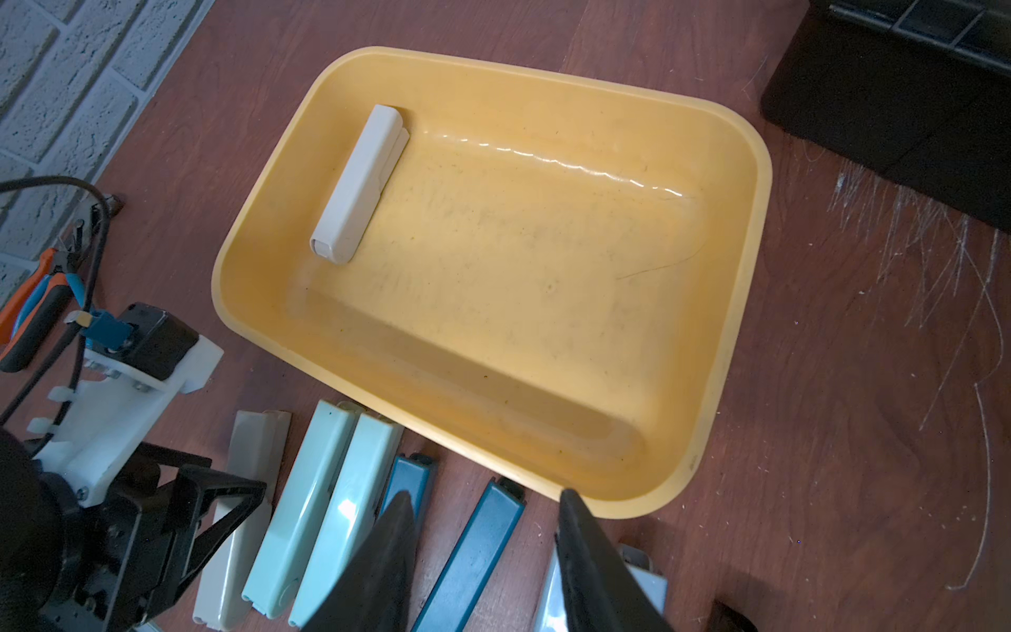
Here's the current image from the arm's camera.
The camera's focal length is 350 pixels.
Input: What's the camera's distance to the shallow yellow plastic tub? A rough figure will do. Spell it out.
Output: Twenty-eight centimetres.
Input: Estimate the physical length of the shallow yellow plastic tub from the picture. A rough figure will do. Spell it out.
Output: Thirty-six centimetres.
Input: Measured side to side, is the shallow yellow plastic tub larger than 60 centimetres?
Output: No.
